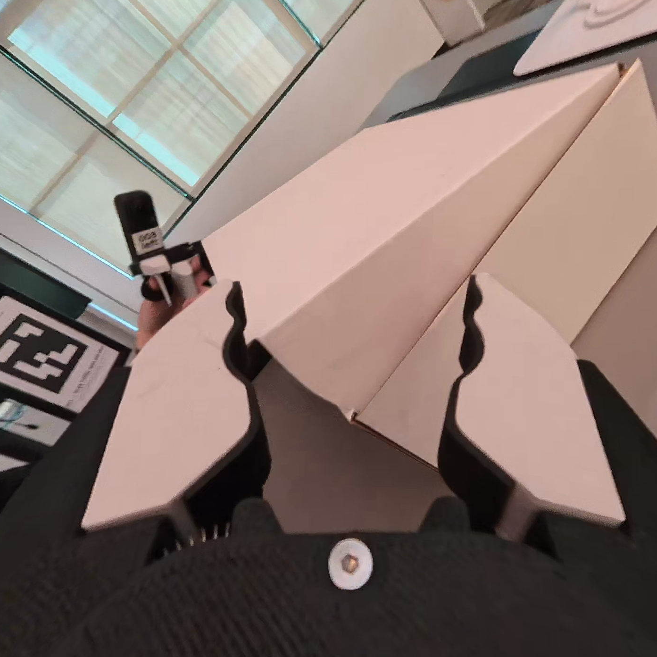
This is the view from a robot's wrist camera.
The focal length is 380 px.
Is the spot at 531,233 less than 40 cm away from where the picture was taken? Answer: Yes.
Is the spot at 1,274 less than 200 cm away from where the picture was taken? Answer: Yes.
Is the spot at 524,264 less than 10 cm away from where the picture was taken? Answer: No.
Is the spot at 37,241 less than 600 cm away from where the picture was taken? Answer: Yes.
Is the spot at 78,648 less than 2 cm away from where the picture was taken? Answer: No.
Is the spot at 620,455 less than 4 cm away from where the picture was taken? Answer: No.
